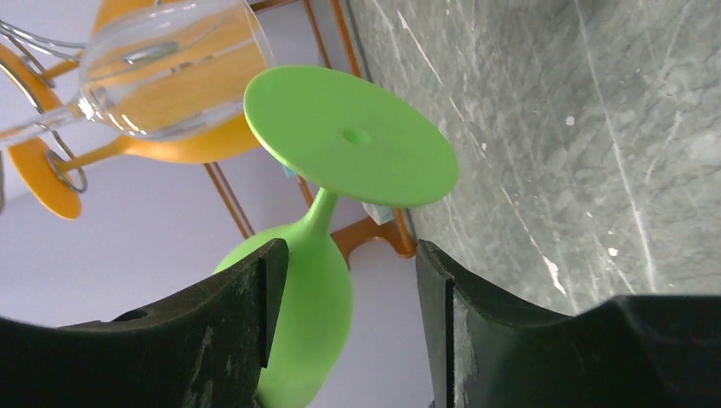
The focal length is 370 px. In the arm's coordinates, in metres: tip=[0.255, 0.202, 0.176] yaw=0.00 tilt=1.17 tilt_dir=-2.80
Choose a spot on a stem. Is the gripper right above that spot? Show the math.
Stem: pixel (319, 216)
Going straight down, the gripper lands at: (670, 108)
Error right in the picture ≈ -0.017 m
Error up in the picture ≈ 0.004 m
Picture right, in the arm's axes = (cos(yaw), sin(yaw)) = (cos(0.00), sin(0.00)) = (1.000, 0.000)
Picture up, in the arm's axes = (-sin(yaw), cos(yaw)) = (0.000, 1.000)
Move = error right * picture right + error up * picture up = -0.017 * (1.000, 0.000) + 0.004 * (0.000, 1.000) = (-0.017, 0.004) m
Target = tip + move = (0.255, 0.202) + (-0.017, 0.004) = (0.238, 0.206) m
Length of the move = sqrt((-0.017)^2 + 0.004^2) = 0.017 m
Lined up (within 0.02 m)? 0.017 < 0.02, so yes
